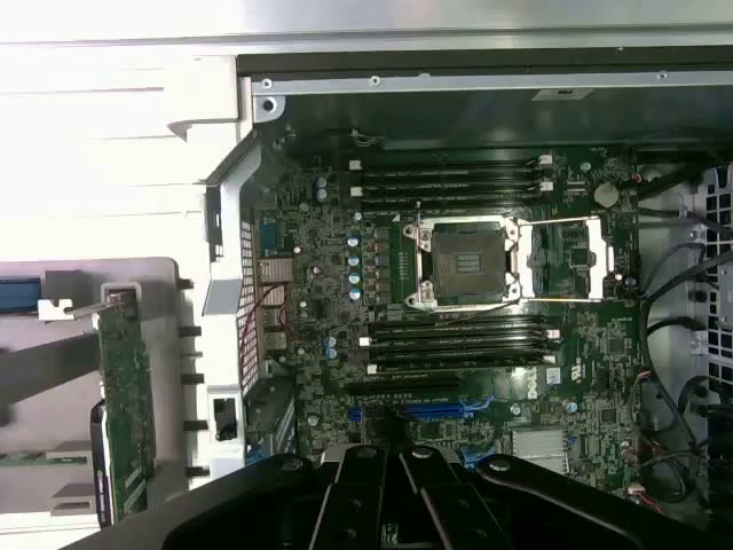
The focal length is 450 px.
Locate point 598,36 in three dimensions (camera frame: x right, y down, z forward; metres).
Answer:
(0.193, -0.202, 0.369)

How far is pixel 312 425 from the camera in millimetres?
362

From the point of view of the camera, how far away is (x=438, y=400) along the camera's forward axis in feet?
1.19

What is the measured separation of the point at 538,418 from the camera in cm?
36.8

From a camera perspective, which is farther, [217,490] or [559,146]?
[559,146]

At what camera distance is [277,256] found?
343mm

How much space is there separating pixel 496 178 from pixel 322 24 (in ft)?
0.62

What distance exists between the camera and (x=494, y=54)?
208 mm

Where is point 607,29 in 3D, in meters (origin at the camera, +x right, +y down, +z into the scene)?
(0.200, -0.208, 0.369)

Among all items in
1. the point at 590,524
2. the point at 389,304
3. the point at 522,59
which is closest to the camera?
the point at 590,524

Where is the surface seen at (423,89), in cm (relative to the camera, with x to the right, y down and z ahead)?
(2.7, -8.9, 21.0)

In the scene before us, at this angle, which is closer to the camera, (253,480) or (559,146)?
(253,480)

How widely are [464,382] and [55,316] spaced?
0.28m

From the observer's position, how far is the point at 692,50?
211mm

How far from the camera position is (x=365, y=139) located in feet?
1.07

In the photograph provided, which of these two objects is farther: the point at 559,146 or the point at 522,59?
the point at 559,146

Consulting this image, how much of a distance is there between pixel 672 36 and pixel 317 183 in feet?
1.04

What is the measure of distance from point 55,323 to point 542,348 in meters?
0.40

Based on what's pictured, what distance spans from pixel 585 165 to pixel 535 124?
8.4 centimetres

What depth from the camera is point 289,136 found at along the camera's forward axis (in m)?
0.29

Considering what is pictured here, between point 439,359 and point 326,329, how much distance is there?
0.09m

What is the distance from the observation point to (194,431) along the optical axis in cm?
37.9

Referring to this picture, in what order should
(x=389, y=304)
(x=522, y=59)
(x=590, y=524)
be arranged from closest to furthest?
(x=590, y=524) < (x=522, y=59) < (x=389, y=304)
